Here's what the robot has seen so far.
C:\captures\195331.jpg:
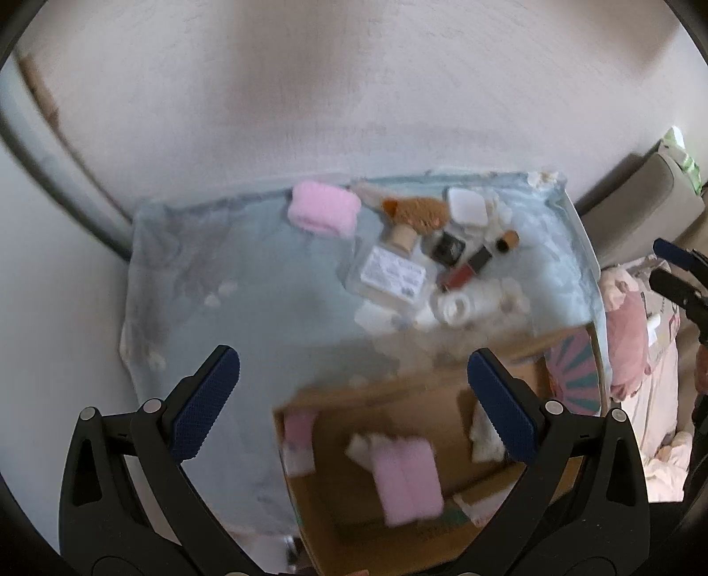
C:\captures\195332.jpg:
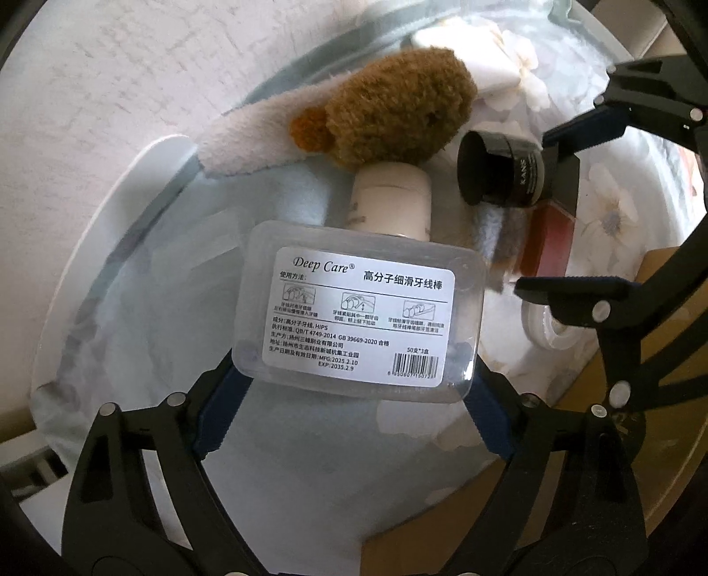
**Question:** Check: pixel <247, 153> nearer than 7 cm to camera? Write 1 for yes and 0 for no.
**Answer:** 0

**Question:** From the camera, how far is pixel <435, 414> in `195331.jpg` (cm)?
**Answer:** 24.6

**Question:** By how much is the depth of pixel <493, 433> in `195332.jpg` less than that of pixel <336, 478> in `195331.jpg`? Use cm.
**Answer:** 14.9

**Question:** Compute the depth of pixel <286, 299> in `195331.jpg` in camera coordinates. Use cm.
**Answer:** 27.5

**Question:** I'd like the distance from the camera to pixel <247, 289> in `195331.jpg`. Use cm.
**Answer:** 27.4

